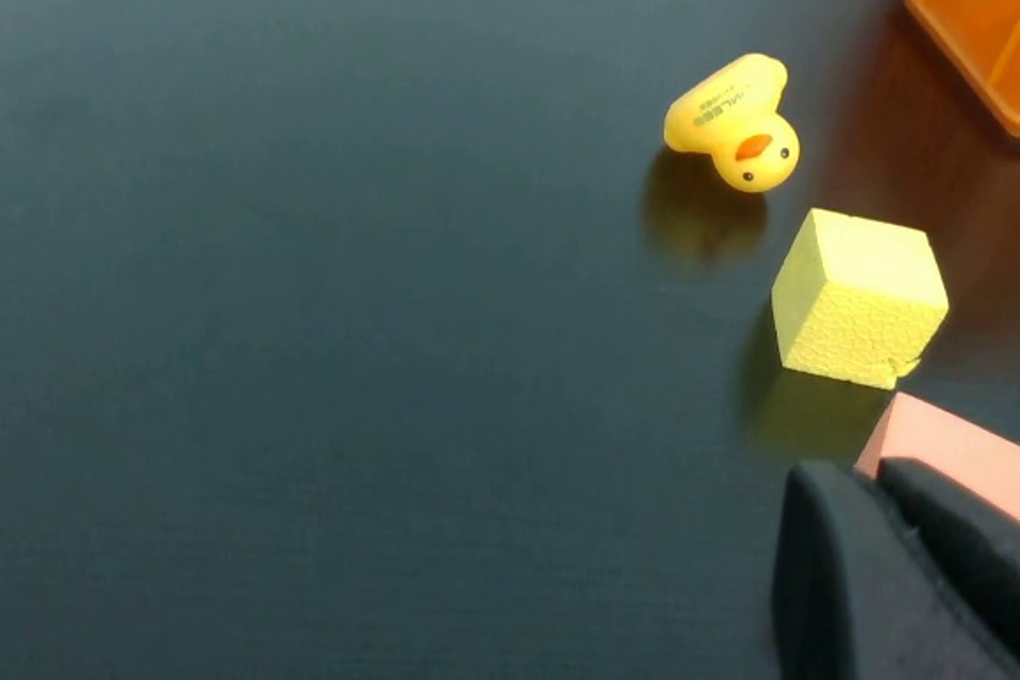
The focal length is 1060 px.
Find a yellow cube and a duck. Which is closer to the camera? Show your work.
Yellow cube: at (862, 305), depth ≈ 31.4 cm
Duck: at (728, 120), depth ≈ 38.8 cm
Compare the depths: 31.4 < 38.8
Closer to the camera: yellow cube
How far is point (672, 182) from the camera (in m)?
0.405
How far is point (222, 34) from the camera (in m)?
0.436
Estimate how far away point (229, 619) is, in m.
0.238
